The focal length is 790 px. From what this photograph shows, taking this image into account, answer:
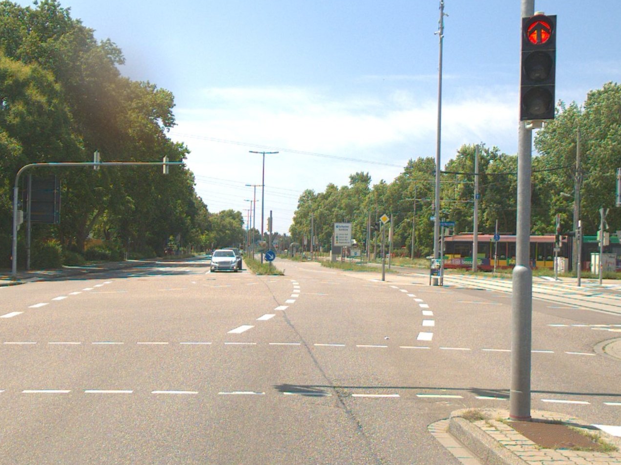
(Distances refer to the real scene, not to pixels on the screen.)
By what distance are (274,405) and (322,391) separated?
916mm

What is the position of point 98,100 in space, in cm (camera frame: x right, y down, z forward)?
(-1297, -771, 4782)

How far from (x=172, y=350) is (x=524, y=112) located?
6823 mm

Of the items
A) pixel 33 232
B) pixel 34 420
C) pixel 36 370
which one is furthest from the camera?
pixel 33 232

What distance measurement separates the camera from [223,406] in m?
7.45

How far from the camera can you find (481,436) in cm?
615

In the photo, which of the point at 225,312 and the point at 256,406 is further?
the point at 225,312

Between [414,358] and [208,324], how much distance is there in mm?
5510

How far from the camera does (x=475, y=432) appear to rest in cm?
621

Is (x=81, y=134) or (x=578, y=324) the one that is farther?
(x=81, y=134)

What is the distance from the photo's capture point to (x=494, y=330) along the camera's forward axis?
53.1 feet

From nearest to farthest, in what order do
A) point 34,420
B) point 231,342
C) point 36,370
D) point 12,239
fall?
point 34,420 → point 36,370 → point 231,342 → point 12,239

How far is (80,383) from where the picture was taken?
28.4 ft

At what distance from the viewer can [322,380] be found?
9.19 m

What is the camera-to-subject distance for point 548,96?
21.3 ft

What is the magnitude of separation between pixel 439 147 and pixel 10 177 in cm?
2156

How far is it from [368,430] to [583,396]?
3.38 meters

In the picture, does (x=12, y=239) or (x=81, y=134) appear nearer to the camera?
(x=12, y=239)

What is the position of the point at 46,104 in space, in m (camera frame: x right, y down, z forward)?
(-13.90, -6.42, 41.01)

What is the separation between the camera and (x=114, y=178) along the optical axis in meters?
66.0

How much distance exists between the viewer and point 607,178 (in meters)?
81.0

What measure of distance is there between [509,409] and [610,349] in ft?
25.2

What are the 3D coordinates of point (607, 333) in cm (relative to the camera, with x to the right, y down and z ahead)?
(610, 199, 1660)
